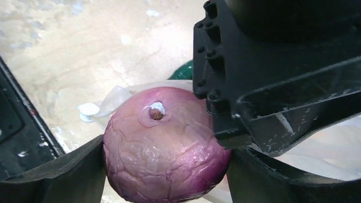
end effector tip to the purple onion at (159, 133) distance:
0.04 meters
